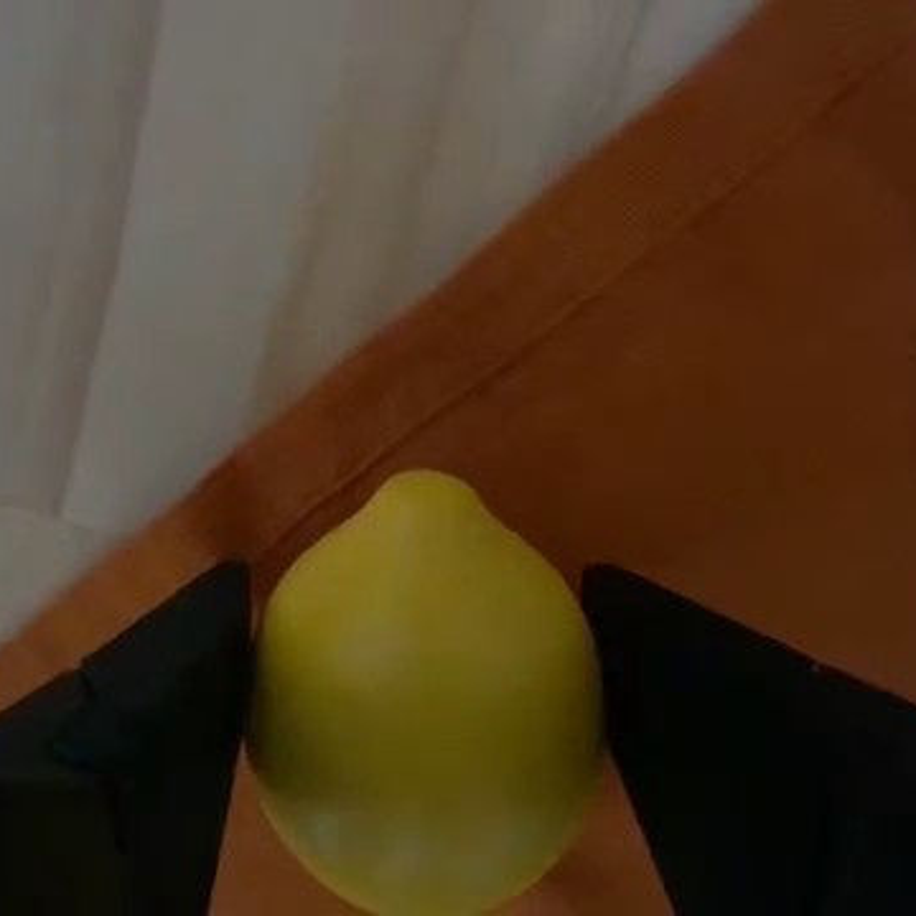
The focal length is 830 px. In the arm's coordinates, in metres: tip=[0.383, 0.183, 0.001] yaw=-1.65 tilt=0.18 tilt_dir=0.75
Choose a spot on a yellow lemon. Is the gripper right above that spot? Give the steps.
Yellow lemon: at (426, 746)
Going straight down, the gripper lands at: (420, 610)
Error right in the picture ≈ 0.002 m
Error up in the picture ≈ -0.005 m
Picture right, in the arm's axes = (cos(yaw), sin(yaw)) = (cos(-1.65), sin(-1.65)) = (-0.079, -0.997)
Picture up, in the arm's axes = (-sin(yaw), cos(yaw)) = (0.997, -0.079)
Move = error right · picture right + error up · picture up = 0.002 · (-0.079, -0.997) + (-0.005) · (0.997, -0.079) = (-0.005, -0.002) m
Target = tip + move = (0.383, 0.183) + (-0.005, -0.002) = (0.378, 0.181) m
Length of the move = √((-0.005)² + (-0.002)²) = 0.005 m
Lined up (within 0.02 m)? 0.005 < 0.02, so yes
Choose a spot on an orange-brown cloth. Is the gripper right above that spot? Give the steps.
Orange-brown cloth: at (777, 372)
Going straight down, the gripper lands at: (420, 610)
Error right in the picture ≈ 0.044 m
Error up in the picture ≈ 0.032 m
Picture right, in the arm's axes = (cos(yaw), sin(yaw)) = (cos(-1.65), sin(-1.65)) = (-0.079, -0.997)
Picture up, in the arm's axes = (-sin(yaw), cos(yaw)) = (0.997, -0.079)
Move = error right · picture right + error up · picture up = 0.044 · (-0.079, -0.997) + 0.032 · (0.997, -0.079) = (0.028, -0.046) m
Target = tip + move = (0.383, 0.183) + (0.028, -0.046) = (0.411, 0.137) m
Length of the move = √(0.028² + (-0.046)²) = 0.054 m
Lined up (within 0.02 m)? 0.054 ≥ 0.02, so no
